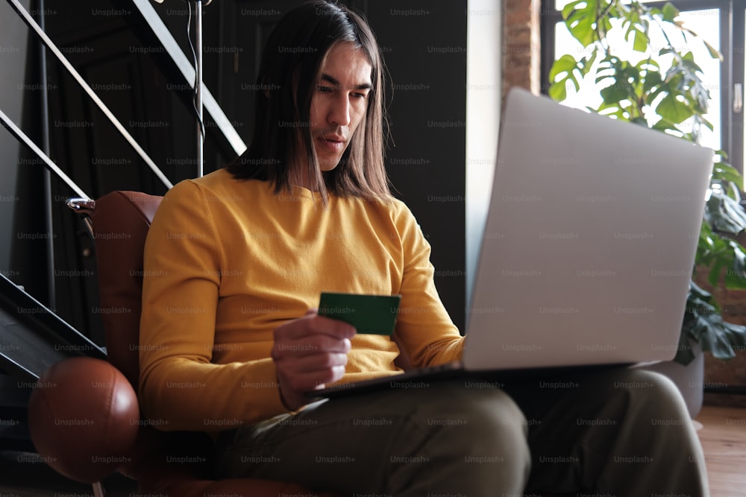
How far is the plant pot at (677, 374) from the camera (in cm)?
243.6
